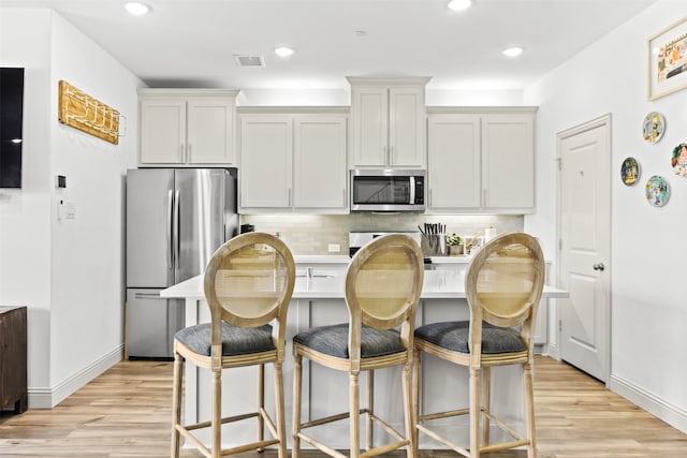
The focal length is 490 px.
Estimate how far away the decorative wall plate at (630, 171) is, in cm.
331.2
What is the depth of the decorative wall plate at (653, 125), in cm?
307.8
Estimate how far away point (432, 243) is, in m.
4.98
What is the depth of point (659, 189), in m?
3.04
